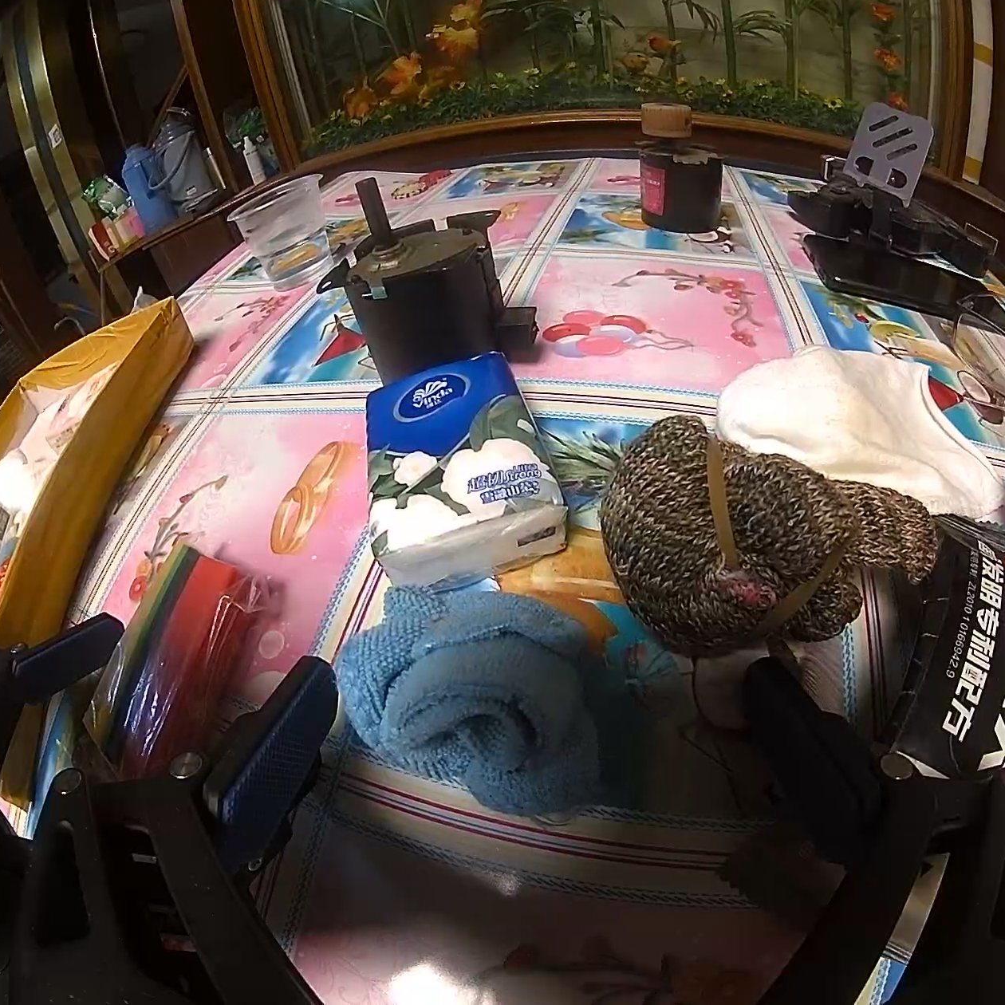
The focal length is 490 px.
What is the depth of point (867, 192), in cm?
25.4
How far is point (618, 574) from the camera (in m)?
0.11
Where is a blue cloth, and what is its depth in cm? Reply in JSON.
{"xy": [477, 690], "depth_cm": 8.2}
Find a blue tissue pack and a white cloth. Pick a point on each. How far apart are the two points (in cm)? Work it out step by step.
Blue tissue pack: pixel (464, 491), depth ≈ 13.0 cm
White cloth: pixel (854, 415), depth ≈ 13.2 cm
Gap in the image plane ≈ 12.4 cm
Depth gap = 13.2 - 13.0 = 0.2 cm
Total distance = sqrt(gap in the image plane^2 + depth gap^2) = sqrt(12.4^2 + 0.2^2) = 12.4 cm
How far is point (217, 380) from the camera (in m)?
0.24
